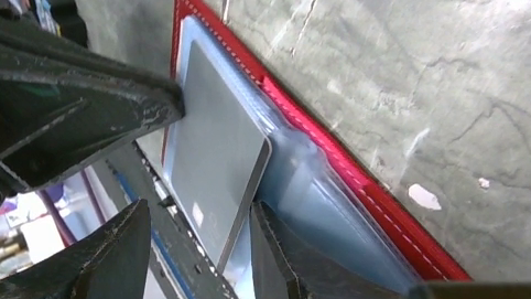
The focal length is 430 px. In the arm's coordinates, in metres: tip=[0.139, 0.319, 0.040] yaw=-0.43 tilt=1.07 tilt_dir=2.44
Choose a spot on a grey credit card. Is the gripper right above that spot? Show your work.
Grey credit card: pixel (218, 150)
Where the gripper would land: (235, 196)
Gap right in the image ≈ -0.013 m
Gap up in the image ≈ 0.012 m
Image right, in the arm's axes = (cos(yaw), sin(yaw)) = (cos(-0.43), sin(-0.43)) = (0.909, -0.417)
Image up, in the arm's axes = (-sin(yaw), cos(yaw)) = (0.417, 0.909)
Move = gap right × image right + gap up × image up = -0.013 × (0.909, -0.417) + 0.012 × (0.417, 0.909) = (-0.007, 0.016) m
Target = tip + move = (0.139, 0.319) + (-0.007, 0.016) = (0.132, 0.335) m
Distance to move = √((-0.007)² + 0.016²) = 0.017 m
Lined up (within 0.02 m)? 0.017 < 0.02, so yes
